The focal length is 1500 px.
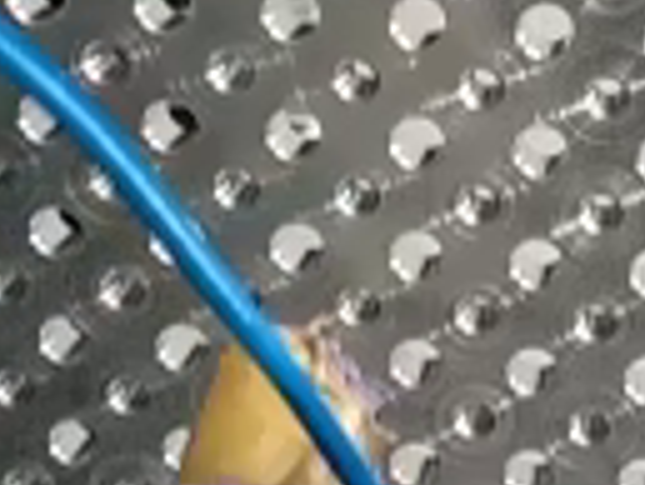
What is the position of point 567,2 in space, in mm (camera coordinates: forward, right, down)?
(228, 37, -37)

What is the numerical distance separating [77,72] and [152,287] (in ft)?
0.127

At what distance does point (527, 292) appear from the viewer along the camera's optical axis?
0.249m

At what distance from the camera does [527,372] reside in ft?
0.837

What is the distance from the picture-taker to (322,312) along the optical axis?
10.19 inches

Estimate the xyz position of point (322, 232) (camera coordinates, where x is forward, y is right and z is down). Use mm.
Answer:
(253, 0, -2)

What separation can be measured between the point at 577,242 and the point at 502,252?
0.013m

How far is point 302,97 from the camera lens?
0.800 feet

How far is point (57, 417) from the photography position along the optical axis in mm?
278

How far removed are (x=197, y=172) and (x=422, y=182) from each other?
0.037 metres

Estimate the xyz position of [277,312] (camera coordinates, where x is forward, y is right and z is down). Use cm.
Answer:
(26.1, -0.7, 1.2)

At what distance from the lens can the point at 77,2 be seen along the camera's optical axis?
24.6 cm

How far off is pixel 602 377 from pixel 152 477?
0.271 feet

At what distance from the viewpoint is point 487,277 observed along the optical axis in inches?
9.81

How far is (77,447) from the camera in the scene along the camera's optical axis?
28.1 cm

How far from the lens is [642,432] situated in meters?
0.254
